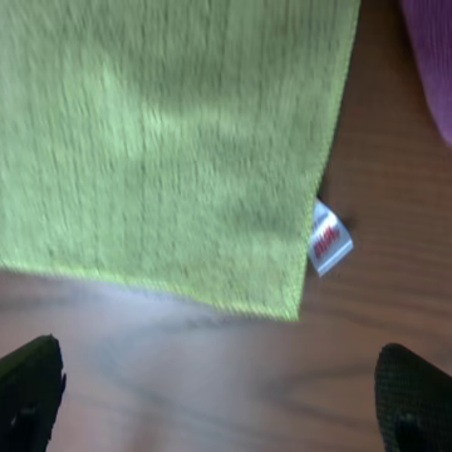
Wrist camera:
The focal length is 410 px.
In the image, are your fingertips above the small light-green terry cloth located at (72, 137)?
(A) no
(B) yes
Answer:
(A) no
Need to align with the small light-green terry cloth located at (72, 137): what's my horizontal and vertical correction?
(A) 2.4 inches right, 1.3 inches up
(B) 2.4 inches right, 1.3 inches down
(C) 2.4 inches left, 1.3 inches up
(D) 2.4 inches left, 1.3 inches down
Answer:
(C) 2.4 inches left, 1.3 inches up
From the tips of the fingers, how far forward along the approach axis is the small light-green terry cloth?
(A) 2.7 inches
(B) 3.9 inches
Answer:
(B) 3.9 inches
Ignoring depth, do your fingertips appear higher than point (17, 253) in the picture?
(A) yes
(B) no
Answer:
(B) no
